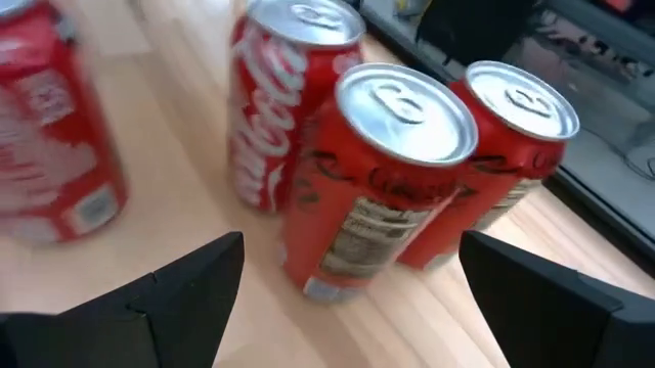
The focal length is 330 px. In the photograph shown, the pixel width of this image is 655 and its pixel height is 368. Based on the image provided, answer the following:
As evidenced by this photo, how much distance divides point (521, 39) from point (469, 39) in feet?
1.376

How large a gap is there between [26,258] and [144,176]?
75 millimetres

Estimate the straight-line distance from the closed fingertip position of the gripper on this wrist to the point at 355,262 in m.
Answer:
0.048

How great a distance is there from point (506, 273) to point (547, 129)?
9.3cm

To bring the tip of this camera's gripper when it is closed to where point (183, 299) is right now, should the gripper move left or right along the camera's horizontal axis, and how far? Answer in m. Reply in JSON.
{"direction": "left", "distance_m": 0.040}

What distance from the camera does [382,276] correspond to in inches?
8.66

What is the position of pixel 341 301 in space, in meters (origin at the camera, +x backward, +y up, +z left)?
(-0.198, -0.069, -0.010)

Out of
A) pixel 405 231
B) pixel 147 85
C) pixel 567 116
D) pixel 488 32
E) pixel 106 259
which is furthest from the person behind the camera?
pixel 488 32

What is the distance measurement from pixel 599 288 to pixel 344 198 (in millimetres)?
79

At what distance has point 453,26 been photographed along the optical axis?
2154 millimetres

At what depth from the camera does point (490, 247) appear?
0.294 ft

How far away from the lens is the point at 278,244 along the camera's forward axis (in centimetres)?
20.2

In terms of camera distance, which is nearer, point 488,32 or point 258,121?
point 258,121

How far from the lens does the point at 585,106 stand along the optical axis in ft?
7.415

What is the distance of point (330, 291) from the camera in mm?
185

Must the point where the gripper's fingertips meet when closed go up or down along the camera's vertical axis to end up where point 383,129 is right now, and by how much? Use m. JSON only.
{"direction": "up", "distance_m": 0.039}

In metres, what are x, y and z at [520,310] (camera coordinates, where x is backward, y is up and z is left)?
(-0.079, -0.030, -0.047)

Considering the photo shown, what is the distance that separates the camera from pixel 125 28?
0.318m

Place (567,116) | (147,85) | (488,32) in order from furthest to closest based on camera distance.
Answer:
(488,32)
(147,85)
(567,116)

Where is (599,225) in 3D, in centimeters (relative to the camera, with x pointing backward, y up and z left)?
(-30.5, -3.7, -25.6)

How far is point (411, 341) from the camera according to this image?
0.650ft

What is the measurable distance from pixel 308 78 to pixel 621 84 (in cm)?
287.2

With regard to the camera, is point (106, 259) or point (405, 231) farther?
point (106, 259)

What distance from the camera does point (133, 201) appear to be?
0.683 ft

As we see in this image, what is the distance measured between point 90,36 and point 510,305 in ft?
1.231

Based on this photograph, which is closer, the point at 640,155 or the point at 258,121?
the point at 258,121

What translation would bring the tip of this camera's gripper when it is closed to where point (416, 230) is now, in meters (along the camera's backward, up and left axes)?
(-0.028, 0.000, -0.027)
